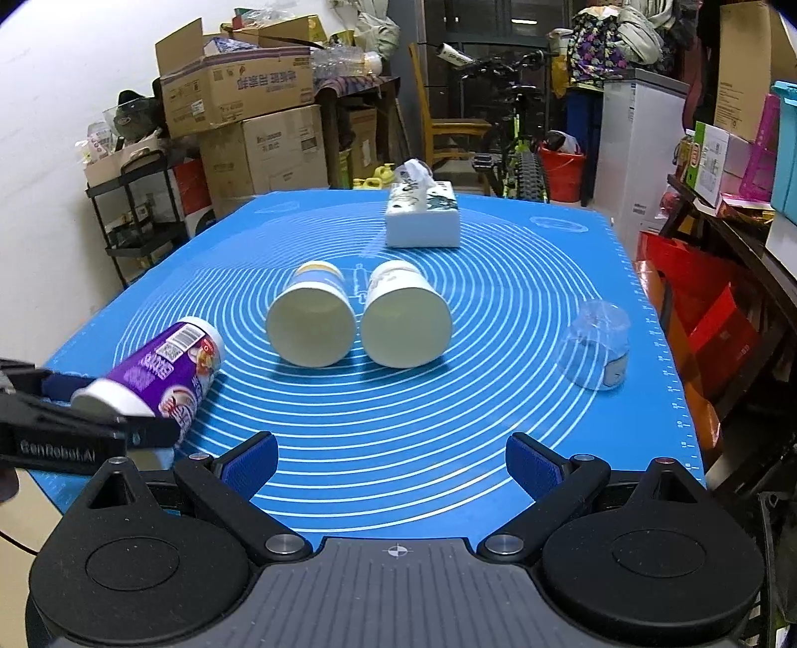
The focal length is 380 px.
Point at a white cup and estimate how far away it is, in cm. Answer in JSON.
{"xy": [405, 327], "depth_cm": 26.9}
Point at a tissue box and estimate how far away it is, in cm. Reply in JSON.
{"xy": [419, 219], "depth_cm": 42.4}
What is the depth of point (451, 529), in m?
0.188
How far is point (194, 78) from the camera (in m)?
0.724
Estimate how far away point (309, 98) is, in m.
1.078
